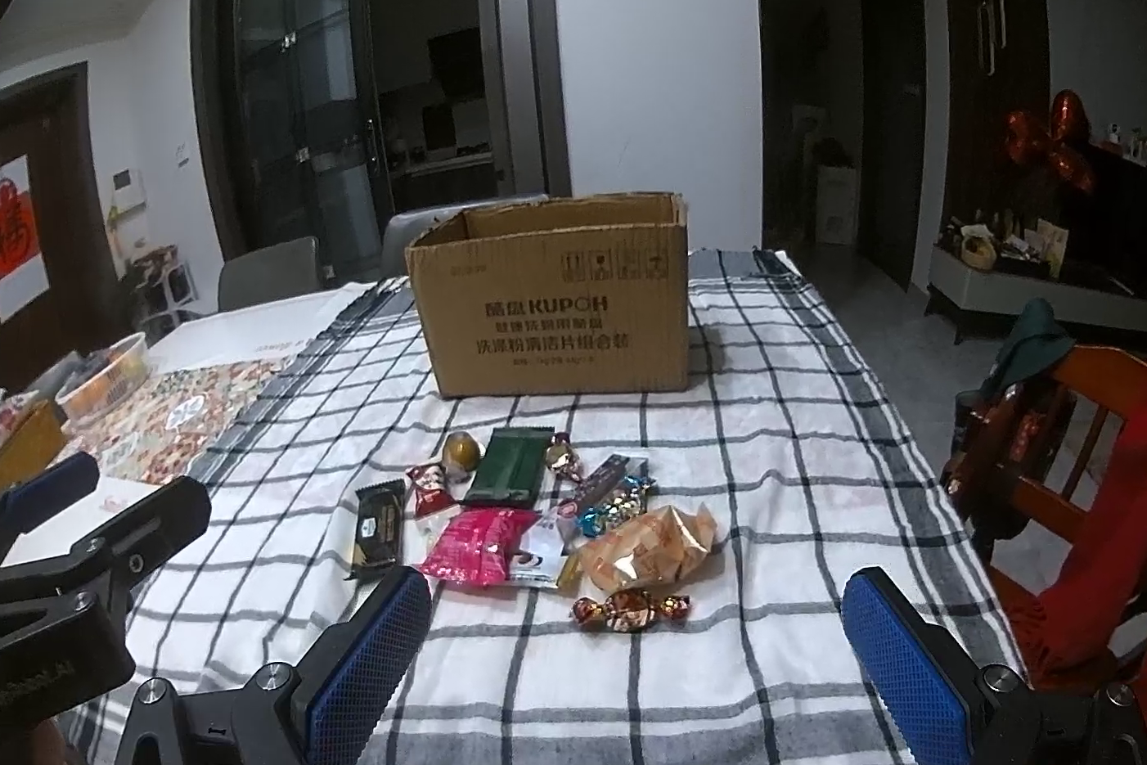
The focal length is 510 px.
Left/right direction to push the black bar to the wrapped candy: right.
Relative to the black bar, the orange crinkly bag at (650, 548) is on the right in the image.
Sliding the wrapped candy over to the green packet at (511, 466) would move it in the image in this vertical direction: up.
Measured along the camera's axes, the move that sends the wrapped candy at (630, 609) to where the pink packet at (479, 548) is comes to 9cm to the left, 2cm up and 3cm forward.
